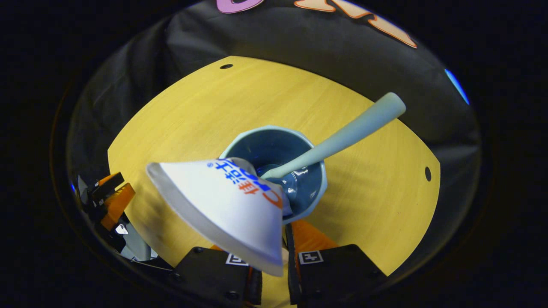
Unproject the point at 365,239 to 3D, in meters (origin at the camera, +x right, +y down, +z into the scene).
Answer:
(0.165, 0.167, 0.162)

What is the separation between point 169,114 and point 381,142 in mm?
579

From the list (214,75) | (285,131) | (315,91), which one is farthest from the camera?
(214,75)

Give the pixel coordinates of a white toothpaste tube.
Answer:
(223, 201)

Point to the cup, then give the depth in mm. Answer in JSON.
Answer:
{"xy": [274, 149], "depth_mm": 125}

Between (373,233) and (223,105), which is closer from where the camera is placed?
(373,233)

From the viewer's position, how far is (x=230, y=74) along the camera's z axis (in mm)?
385

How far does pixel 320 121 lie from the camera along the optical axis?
0.286 m

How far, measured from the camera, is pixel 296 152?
11.2 cm

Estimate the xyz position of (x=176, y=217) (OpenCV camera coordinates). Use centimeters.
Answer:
(-18.1, 12.6, 18.1)

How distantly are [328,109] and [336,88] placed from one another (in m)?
0.149

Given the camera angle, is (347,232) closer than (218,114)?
Yes

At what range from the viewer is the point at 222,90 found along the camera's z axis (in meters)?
0.334

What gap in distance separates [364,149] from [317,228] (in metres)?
0.205

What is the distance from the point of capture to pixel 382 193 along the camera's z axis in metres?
0.202

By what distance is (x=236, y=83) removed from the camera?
35.2cm

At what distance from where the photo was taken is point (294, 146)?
107 millimetres

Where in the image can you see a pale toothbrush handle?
[342, 136]

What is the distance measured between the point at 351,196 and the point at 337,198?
0.029 m

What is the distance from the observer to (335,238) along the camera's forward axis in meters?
0.173
